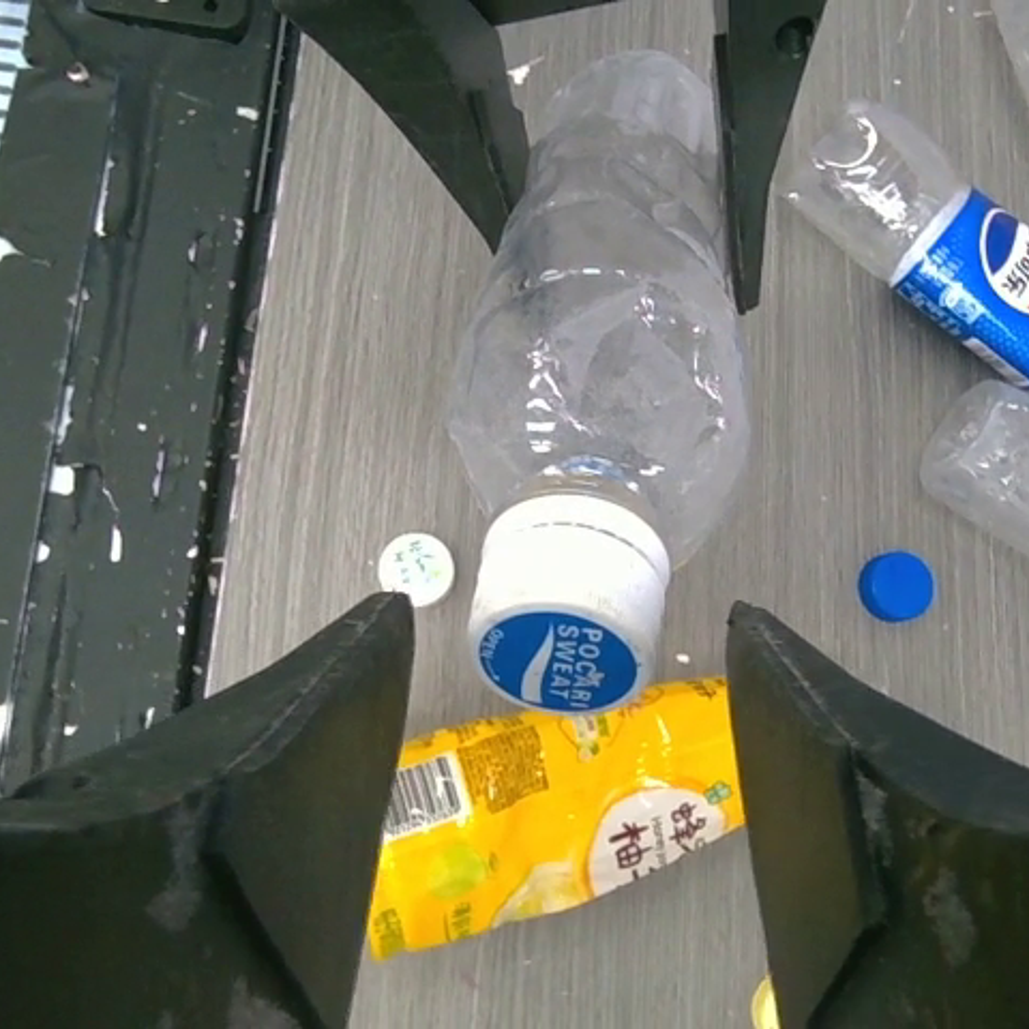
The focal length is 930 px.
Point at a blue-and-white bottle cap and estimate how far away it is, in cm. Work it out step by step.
Location: (573, 577)
Edges: (549, 709), (588, 496)
Size in the image = sqrt((588 - 549)**2 + (709 - 496)**2) = 217 px
Actual size ~ 3.4 cm
Depth = focal length * actual size / size in the image = 930 * 3.4 / 217 = 14.6 cm
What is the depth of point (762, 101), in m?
0.191
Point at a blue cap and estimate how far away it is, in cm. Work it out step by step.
Location: (895, 577)
Edges: (858, 586), (933, 586)
Size in the image = 933 - 858 = 75 px
Actual size ~ 3.3 cm
Depth = focal length * actual size / size in the image = 930 * 3.3 / 75 = 40.9 cm
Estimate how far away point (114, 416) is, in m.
0.373
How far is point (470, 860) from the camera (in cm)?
30.4
